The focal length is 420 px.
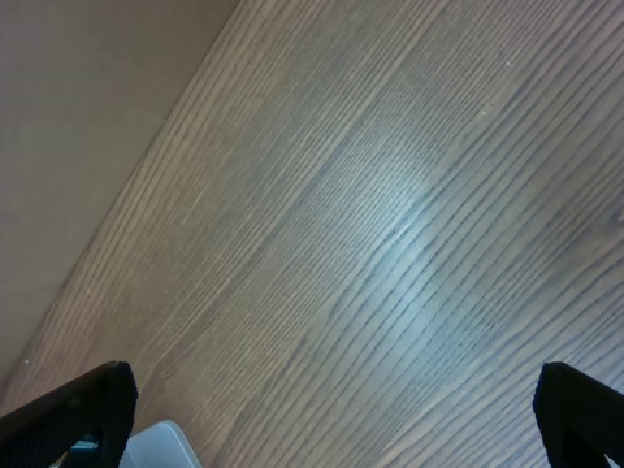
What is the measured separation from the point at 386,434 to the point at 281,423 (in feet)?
0.337

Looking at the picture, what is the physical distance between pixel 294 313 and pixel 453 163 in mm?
195

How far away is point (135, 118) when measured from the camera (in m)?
0.416

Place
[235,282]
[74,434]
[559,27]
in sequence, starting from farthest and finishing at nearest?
[235,282], [559,27], [74,434]

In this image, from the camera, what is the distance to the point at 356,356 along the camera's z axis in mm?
376

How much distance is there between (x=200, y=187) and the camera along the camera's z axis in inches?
16.90

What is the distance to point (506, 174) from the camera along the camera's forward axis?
12.80 inches

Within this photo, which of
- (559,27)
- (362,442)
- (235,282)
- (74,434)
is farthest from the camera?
(235,282)

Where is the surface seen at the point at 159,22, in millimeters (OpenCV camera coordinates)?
(-129, -179, 361)

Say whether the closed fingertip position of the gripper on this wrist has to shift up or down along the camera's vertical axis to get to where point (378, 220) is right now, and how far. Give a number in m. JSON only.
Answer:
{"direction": "up", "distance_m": 0.046}

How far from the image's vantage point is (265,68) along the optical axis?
397 millimetres

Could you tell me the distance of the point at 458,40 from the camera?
1.095 ft

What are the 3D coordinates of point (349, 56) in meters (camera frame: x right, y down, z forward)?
(0.033, -0.156, 0.367)

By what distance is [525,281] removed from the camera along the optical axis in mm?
323

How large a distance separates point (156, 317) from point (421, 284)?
28.3 centimetres

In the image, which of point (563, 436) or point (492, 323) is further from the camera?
point (492, 323)

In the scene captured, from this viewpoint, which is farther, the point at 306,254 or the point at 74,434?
the point at 306,254

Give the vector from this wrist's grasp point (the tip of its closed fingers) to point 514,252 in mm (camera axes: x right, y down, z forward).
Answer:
(156, -20, 231)

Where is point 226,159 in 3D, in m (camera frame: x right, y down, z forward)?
(-0.083, -0.073, 0.417)

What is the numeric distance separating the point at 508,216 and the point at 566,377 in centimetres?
26.9

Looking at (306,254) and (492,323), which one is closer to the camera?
(492,323)

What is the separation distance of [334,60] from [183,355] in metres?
0.329

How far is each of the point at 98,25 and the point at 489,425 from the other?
0.441 meters

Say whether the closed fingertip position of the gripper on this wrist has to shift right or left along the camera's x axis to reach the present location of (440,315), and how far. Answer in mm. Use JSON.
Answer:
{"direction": "right", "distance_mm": 104}

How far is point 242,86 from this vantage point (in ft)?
1.337

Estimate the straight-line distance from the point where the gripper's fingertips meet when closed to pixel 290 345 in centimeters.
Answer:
31.4

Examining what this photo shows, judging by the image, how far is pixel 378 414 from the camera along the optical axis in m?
0.371
